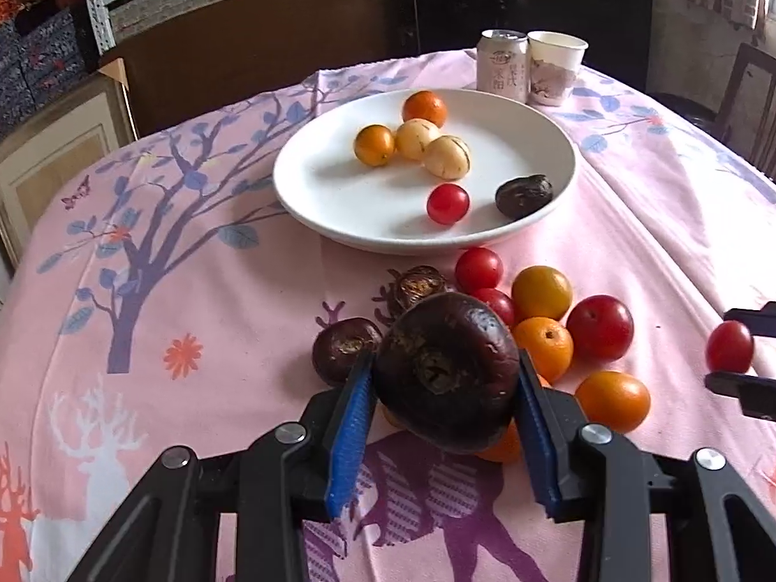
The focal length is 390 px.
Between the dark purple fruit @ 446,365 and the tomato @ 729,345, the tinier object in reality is the tomato.
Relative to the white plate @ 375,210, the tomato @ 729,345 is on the right in the image.
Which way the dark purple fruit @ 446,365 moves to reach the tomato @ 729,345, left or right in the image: right.
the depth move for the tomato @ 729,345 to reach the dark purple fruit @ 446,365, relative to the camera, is closer
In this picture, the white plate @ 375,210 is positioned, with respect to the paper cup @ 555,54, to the left.
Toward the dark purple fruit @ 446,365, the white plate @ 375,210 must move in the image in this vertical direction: down.
